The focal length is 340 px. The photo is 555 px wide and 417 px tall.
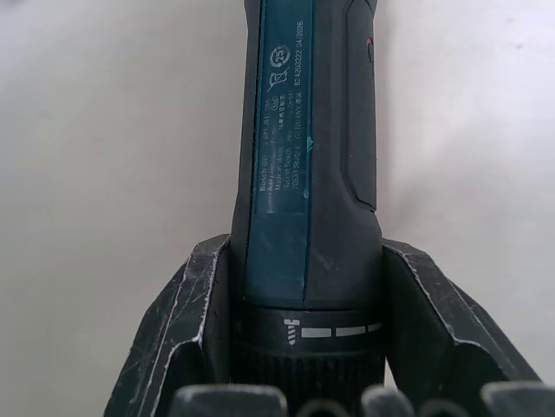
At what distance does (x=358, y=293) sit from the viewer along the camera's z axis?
7.3 centimetres

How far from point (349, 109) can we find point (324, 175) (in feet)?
0.060

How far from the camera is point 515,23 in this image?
0.116 meters

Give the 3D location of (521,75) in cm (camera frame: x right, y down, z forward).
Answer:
(8.2, -4.5, 11.3)

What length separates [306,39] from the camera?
80mm

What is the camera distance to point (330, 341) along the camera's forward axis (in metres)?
0.069

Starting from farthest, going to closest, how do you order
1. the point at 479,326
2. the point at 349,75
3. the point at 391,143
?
the point at 391,143
the point at 349,75
the point at 479,326

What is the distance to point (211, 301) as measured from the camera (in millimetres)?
65

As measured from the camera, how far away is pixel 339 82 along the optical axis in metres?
0.080

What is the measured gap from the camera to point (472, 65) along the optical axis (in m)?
0.115

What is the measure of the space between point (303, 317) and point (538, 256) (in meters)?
0.082

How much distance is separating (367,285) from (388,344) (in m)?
0.015

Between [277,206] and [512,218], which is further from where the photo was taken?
[512,218]

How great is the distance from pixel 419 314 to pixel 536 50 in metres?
0.106

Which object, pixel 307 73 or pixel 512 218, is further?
pixel 512 218

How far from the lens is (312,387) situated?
2.67 inches

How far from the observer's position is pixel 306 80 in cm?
7.8

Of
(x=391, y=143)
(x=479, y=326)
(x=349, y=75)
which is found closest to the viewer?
(x=479, y=326)

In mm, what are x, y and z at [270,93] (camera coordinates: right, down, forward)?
(-2, -27, 81)

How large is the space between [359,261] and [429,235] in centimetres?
4.5

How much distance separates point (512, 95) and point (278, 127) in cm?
8.7

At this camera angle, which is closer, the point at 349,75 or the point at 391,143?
the point at 349,75

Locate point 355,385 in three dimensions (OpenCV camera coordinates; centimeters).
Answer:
(1.6, 3.6, 7.0)
